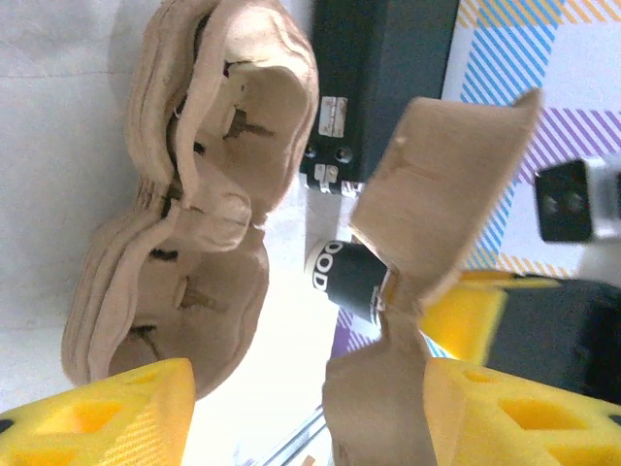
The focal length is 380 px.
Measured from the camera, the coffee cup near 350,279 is 0.377 m away.
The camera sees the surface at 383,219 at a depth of 0.151 m.
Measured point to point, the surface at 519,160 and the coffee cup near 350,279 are 0.257 m apart.
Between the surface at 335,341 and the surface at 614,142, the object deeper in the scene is the surface at 335,341.
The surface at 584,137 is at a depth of 0.415 m.
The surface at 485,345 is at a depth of 0.143 m.
